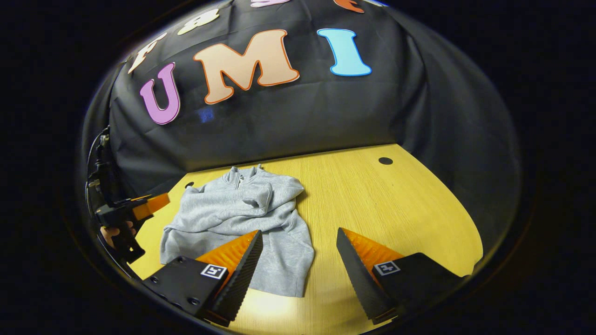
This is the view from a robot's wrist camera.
how far the point at (411, 245) from the point at (279, 152)
Give it in cm. Leave out the unit. Answer: 58.2
At what distance from the camera does the point at (416, 231) appear (cm)? Leave out the unit. Answer: 22.0
Between the yellow table at (396, 209) and the point at (391, 263), what's closest to the camera? Answer: point at (391, 263)
Given the point at (276, 234) and the point at (352, 267), return the one closer to the camera. Answer: point at (352, 267)
distance camera the point at (279, 152)
Give it in cm. Leave out the unit. Answer: 61.8
In this picture, how far from the camera is the point at (310, 132) (cm)? Leave out the unit. Answer: 56.6
What's the straight distance from the yellow table at (396, 209) over to the point at (352, 267) (cm)? Leave out the unit. Answer: 28.3
